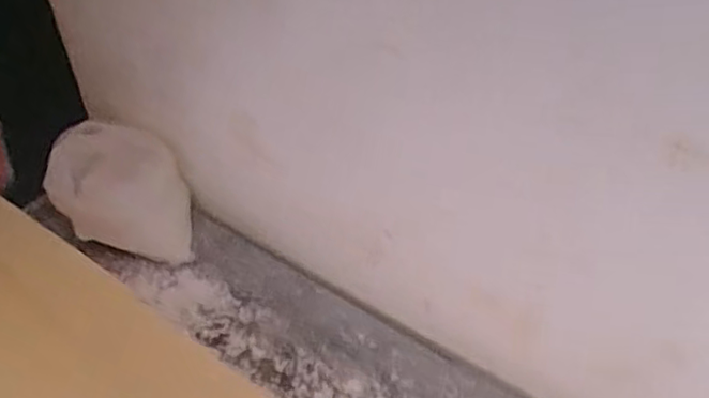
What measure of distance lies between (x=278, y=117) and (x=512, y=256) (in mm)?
196

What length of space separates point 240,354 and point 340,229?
128mm

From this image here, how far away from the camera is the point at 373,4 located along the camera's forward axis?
0.387m

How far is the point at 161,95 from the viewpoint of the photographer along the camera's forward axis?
0.584 m

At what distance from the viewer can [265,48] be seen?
0.485 metres

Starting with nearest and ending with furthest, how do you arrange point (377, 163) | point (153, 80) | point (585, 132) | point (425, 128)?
1. point (585, 132)
2. point (425, 128)
3. point (377, 163)
4. point (153, 80)

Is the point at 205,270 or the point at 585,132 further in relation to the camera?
the point at 205,270

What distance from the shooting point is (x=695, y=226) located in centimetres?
40.1

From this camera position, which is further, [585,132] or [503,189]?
[503,189]

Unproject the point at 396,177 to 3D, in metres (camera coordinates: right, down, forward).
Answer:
(0.030, -0.015, 0.501)

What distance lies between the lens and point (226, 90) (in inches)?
21.19

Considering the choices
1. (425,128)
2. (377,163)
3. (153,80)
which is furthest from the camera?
(153,80)

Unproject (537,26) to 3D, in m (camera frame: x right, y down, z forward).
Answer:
(0.082, -0.078, 0.321)

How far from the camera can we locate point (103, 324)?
21.26 inches

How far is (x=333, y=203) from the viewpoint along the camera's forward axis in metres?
0.551

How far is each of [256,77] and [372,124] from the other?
96mm

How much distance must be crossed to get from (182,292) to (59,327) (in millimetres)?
108

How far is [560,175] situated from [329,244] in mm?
222

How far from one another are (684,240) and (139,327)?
0.389 metres

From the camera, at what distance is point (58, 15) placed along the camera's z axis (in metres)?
0.603

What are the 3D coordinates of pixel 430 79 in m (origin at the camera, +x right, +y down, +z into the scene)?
(0.044, -0.069, 0.413)

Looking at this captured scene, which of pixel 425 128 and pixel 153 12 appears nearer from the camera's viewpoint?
pixel 425 128

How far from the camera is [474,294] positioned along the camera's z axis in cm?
52.6
